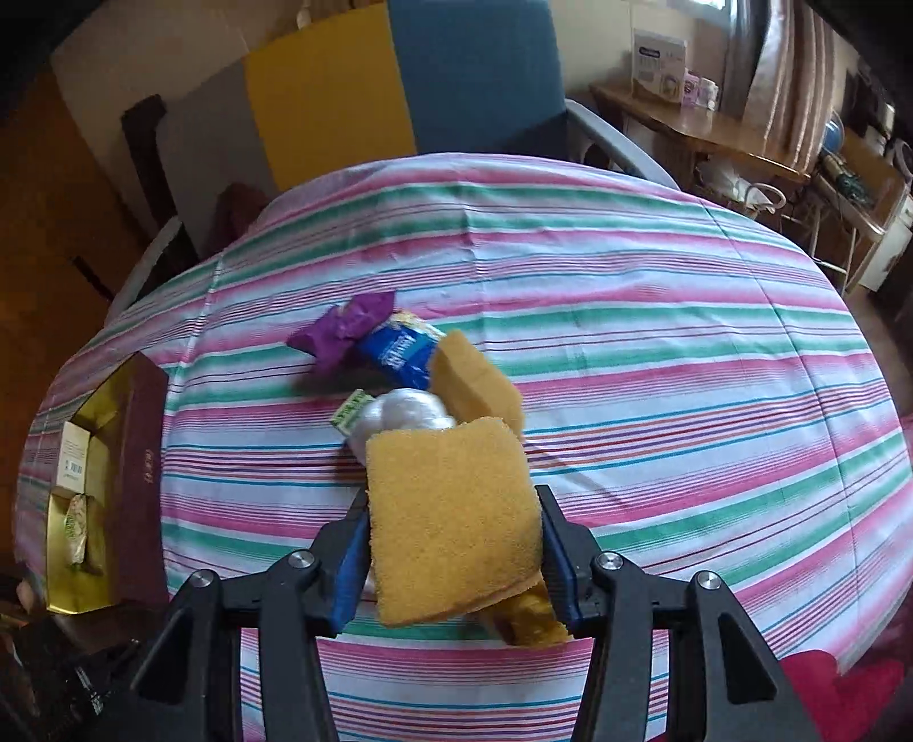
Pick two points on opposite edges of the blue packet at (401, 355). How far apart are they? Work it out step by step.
Real size ≈ 5.2 cm
Edges: (384, 374), (432, 325)
Apparent size = √((432 − 384)² + (374 − 325)²) = 69 px
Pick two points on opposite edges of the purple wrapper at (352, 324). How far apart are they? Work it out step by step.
Real size ≈ 8.2 cm
Edges: (309, 354), (395, 296)
Apparent size = √((395 − 309)² + (354 − 296)²) = 104 px
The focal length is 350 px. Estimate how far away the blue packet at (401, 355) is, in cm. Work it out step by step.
Depth = focal length × real size ÷ apparent size = 350 × 5.2 ÷ 69 = 26.4 cm
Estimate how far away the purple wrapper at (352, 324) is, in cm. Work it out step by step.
Depth = focal length × real size ÷ apparent size = 350 × 8.2 ÷ 104 = 27.6 cm
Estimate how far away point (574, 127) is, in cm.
60.9
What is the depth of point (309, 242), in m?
0.357
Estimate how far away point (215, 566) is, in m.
0.205
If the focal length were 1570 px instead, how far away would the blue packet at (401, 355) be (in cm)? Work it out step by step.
Depth = focal length × real size ÷ apparent size = 1570 × 5.2 ÷ 69 = 118.3 cm
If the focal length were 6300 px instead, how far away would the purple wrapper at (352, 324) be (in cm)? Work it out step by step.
Depth = focal length × real size ÷ apparent size = 6300 × 8.2 ÷ 104 = 496.7 cm
